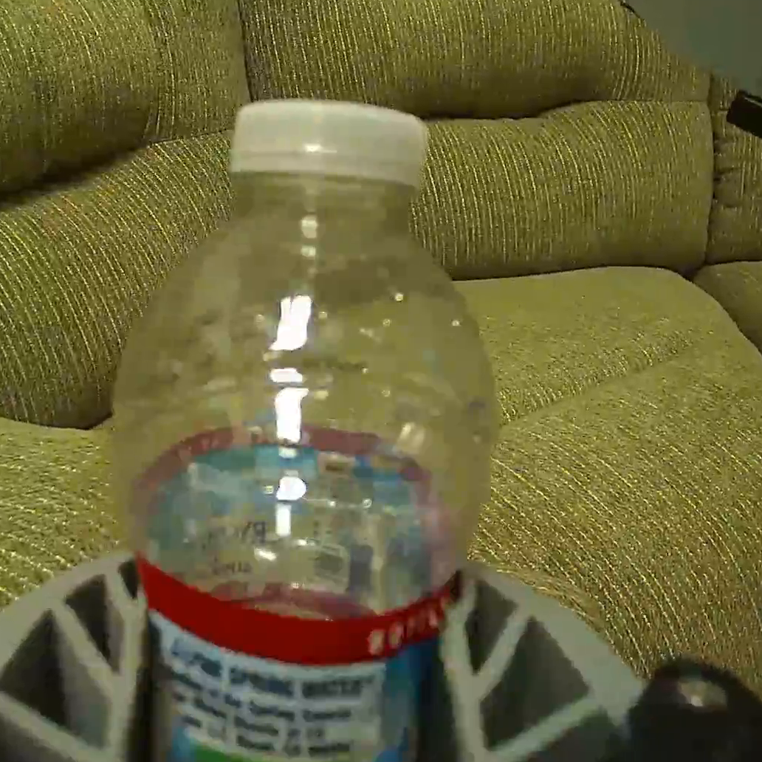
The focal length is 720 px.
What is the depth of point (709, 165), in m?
0.911
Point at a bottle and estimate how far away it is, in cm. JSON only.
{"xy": [305, 414], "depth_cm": 9.2}
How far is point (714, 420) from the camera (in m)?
0.544
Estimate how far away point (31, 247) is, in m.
0.595
